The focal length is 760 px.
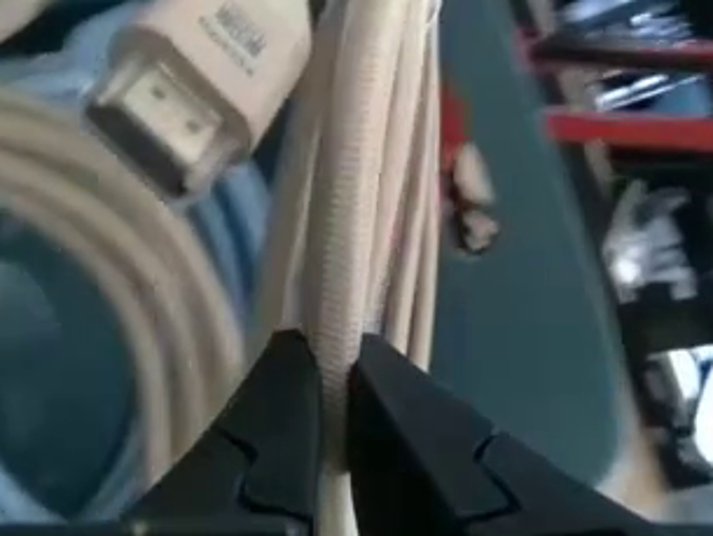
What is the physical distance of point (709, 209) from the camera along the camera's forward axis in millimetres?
688

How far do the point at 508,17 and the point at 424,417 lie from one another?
19.1cm

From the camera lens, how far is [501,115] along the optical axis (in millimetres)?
238

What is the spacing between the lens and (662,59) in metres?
0.28

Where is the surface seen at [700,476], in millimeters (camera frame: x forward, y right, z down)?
(691, 286, 175)

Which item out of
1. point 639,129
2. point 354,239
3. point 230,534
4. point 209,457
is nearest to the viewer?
point 230,534

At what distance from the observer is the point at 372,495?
0.282 ft

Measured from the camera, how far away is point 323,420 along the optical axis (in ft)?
0.29

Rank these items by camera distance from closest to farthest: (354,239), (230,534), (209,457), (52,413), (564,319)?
(230,534) → (209,457) → (354,239) → (52,413) → (564,319)

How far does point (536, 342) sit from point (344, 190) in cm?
15.3

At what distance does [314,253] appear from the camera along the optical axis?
0.330ft

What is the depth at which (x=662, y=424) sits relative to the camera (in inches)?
26.93

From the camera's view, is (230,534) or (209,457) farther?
(209,457)

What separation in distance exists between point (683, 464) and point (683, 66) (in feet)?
1.62

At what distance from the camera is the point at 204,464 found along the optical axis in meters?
0.07

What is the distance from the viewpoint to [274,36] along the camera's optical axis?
0.11 m

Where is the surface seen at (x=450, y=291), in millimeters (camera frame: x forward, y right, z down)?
(248, 29, 7)

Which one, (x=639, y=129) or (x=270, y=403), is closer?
(x=270, y=403)

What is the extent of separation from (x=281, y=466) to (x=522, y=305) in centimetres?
18.3

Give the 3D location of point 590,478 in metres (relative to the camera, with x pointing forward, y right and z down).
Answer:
(0.218, 0.062, 0.057)

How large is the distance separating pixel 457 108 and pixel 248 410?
173mm

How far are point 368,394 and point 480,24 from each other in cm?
17.4

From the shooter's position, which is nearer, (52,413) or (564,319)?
(52,413)
